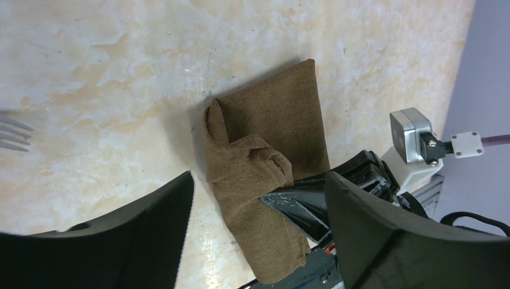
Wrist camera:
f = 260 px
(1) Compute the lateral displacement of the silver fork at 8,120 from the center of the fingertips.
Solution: 6.6 inches to the left
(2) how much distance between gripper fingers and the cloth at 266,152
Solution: around 3.9 inches
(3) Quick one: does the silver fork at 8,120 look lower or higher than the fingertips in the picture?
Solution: higher
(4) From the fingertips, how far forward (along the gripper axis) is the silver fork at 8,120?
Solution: around 1.6 inches
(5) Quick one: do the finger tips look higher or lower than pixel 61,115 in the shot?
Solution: lower
